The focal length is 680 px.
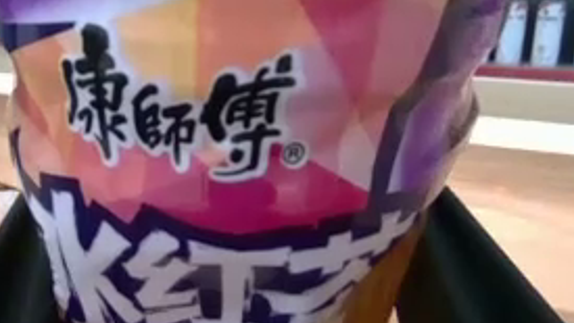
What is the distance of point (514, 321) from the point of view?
9.3 centimetres

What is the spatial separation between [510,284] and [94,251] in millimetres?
57

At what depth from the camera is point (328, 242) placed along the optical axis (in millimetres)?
74

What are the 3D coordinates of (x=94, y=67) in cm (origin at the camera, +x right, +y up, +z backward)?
(-1.8, 0.9, -6.1)

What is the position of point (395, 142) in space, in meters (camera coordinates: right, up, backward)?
(0.011, 0.002, -0.072)

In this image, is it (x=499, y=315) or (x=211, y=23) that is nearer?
(x=211, y=23)

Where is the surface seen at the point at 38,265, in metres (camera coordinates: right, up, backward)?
(-0.035, -0.015, -0.093)

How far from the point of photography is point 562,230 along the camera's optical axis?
0.568 m

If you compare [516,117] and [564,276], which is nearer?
[516,117]

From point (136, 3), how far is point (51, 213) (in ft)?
0.094

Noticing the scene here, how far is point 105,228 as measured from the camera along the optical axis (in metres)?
0.070

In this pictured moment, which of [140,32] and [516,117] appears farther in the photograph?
[516,117]

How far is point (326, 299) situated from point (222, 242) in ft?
0.055

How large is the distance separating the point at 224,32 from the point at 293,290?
32 millimetres

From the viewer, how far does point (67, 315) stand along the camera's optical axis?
0.277ft

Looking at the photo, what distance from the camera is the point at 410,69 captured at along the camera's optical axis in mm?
68

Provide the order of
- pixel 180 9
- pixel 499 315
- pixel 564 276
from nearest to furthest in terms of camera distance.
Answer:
pixel 180 9 < pixel 499 315 < pixel 564 276

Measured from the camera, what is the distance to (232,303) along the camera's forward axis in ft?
0.247

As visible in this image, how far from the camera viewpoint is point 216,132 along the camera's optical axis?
64 millimetres

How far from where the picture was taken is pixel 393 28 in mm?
64

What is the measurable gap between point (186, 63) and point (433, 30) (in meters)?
0.023

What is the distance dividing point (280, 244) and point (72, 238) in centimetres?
2.3

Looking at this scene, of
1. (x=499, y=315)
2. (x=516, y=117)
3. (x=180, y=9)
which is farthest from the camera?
(x=516, y=117)
